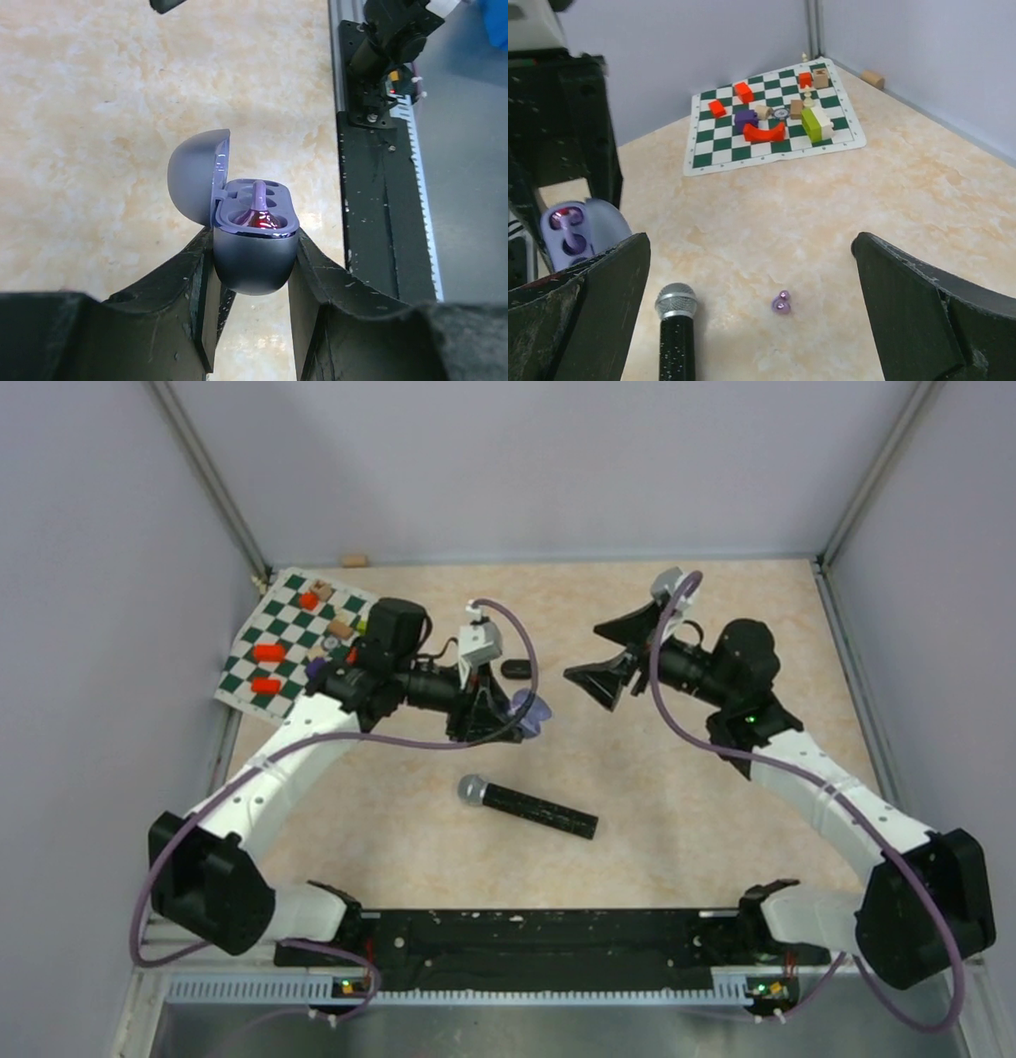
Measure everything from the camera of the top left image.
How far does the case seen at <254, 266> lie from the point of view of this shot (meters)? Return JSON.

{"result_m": 0.101}

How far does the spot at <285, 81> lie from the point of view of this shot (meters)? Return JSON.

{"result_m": 0.495}

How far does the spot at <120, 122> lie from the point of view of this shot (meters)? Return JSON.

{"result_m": 0.405}

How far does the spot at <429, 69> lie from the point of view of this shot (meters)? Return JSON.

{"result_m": 0.582}

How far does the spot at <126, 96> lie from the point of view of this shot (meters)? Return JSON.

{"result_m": 0.419}

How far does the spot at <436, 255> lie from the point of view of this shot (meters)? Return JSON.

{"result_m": 0.450}

